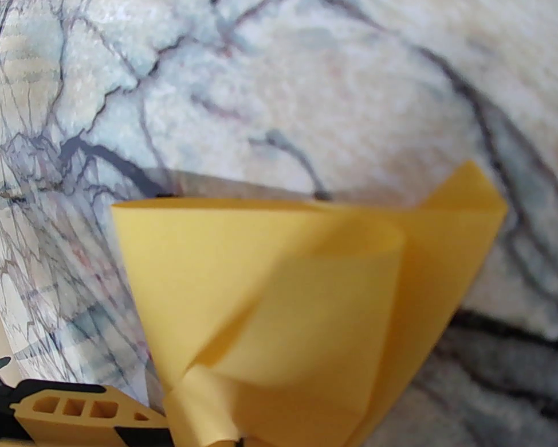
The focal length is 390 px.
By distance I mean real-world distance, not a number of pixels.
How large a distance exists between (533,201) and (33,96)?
7.17 inches

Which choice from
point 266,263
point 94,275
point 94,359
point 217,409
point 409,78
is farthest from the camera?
point 94,359

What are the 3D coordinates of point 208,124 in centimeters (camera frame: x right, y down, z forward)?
(-1.4, -1.9, 7.3)

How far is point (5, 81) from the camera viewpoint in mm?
175

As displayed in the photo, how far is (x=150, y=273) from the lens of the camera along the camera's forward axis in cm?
9.2

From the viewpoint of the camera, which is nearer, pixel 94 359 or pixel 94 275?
pixel 94 275

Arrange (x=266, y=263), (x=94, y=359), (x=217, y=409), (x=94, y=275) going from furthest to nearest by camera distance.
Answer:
(x=94, y=359) > (x=94, y=275) > (x=217, y=409) > (x=266, y=263)

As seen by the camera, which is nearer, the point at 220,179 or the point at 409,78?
the point at 409,78

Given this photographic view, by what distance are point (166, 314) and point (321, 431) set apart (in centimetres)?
4.8

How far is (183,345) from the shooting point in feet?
0.302

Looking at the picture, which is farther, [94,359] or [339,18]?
[94,359]

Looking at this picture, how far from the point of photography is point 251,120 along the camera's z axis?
0.066 metres

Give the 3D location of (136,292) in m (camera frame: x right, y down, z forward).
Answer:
(-0.039, 0.019, 0.100)

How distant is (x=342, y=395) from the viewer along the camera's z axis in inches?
2.54

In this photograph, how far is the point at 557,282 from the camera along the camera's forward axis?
0.039 m

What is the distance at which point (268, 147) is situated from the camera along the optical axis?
6.5 cm

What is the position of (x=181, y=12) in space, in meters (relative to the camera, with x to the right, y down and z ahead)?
(-0.020, -0.045, 0.071)

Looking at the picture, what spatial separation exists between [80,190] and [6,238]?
19.3 centimetres

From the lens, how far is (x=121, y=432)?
10.3 cm

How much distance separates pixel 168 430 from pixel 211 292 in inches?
2.41

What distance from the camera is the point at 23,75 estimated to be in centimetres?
14.7

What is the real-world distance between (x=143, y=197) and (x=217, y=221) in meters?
0.032

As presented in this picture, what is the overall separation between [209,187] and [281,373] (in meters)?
0.040
